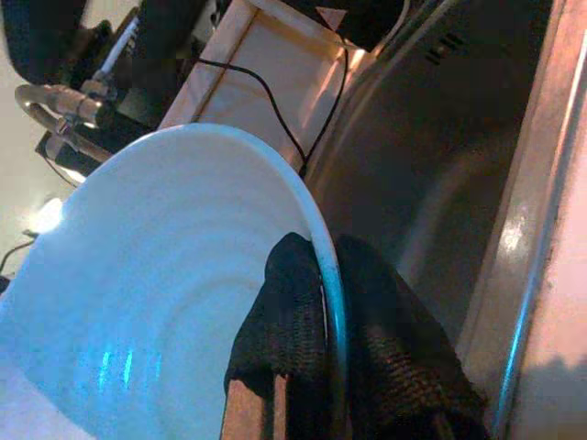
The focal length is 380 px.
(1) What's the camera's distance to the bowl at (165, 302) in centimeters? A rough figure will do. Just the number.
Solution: 17
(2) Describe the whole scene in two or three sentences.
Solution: A gripper with dark, textured fingers is pinching the rim of a pale blue bowl. Beside it is a shiny metal sink basin, and a metal faucet and a dark cable are visible towards the top of the picture. The view is tilted, and a bright light shines at the left edge.
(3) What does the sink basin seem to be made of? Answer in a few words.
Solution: Metal, probably stainless steel
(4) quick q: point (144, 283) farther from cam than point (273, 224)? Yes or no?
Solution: Yes
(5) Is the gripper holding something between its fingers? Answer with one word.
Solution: Yes
